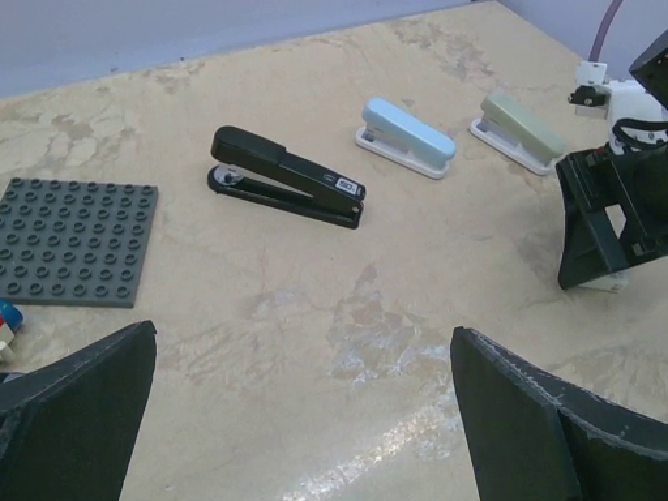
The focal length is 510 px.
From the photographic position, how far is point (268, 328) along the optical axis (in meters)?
0.401

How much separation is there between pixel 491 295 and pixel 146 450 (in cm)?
30.5

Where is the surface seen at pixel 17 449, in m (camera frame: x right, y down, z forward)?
(-0.051, 0.032, 0.081)

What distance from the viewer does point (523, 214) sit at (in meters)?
0.529

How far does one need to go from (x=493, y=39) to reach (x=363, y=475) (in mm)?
672

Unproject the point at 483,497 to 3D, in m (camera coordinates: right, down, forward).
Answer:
(0.035, 0.058, 0.119)

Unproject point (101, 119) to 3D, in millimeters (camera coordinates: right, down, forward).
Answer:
(-244, -137, 529)

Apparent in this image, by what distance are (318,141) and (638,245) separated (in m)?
0.322

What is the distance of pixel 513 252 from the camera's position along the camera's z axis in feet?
1.614

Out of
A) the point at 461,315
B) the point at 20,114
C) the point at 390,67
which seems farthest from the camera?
the point at 390,67

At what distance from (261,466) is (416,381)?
0.433 ft

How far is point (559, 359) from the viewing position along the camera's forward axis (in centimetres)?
42.2

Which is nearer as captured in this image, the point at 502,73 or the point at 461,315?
the point at 461,315

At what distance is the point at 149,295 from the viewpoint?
0.404m

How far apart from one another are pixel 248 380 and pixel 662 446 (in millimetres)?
329

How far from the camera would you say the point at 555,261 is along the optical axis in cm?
49.2

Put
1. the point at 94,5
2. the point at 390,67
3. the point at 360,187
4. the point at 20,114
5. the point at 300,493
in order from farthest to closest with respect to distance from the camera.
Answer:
the point at 390,67 > the point at 94,5 > the point at 20,114 > the point at 360,187 > the point at 300,493

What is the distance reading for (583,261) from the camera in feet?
1.421

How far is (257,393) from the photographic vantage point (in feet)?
1.200

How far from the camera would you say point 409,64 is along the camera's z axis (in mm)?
684

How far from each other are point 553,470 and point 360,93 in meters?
0.587

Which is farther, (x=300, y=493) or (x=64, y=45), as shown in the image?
(x=64, y=45)

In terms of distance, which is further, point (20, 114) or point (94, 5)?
point (94, 5)
